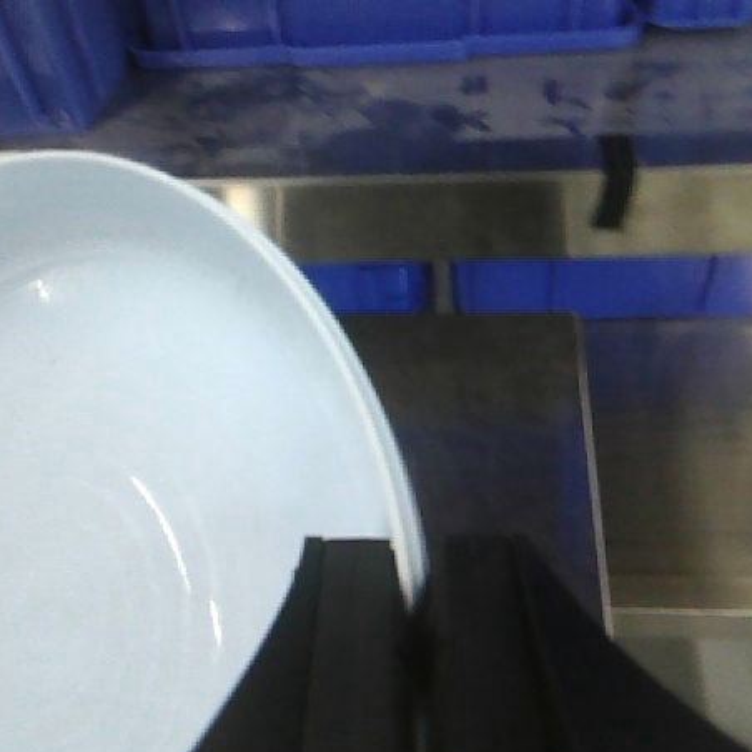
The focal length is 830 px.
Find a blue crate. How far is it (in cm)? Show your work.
Position in the image: (192, 32)
Edge pixels: (152, 34), (639, 34)
Size in the image = 639 - 152 = 487 px
True size ≈ 32.1 cm
Distance = focal length × true size / size in the image = 830 × 32.1 / 487 = 54.7 cm
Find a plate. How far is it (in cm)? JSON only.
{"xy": [130, 408], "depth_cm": 18.3}
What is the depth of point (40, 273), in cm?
18.5
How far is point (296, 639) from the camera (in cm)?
9.7
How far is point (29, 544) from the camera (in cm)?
18.4
